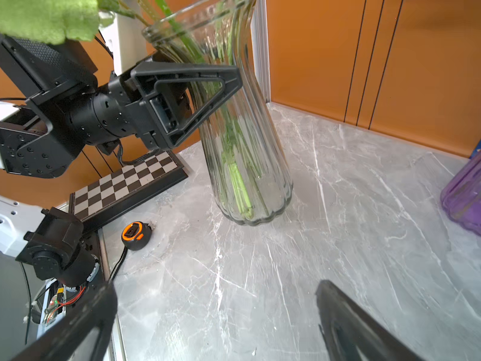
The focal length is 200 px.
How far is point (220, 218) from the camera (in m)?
0.45
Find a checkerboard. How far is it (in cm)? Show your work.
Position in the image: (136, 178)
Opposite edges: (69, 208), (182, 165)
Apparent size = sqrt((182 - 69)^2 + (208 - 165)^2) = 121 px
True size: about 32.2 cm
Depth = focal length * true size / apparent size = 200 * 32.2 / 121 = 53.2 cm
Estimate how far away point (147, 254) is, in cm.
42.8
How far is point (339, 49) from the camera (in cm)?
55.6
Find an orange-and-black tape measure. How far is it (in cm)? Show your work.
Position in the image: (136, 236)
Opposite edges: (129, 224), (144, 245)
Apparent size = sqrt((144 - 129)^2 + (245 - 224)^2) = 26 px
True size: about 5.6 cm
Depth = focal length * true size / apparent size = 200 * 5.6 / 26 = 43.1 cm
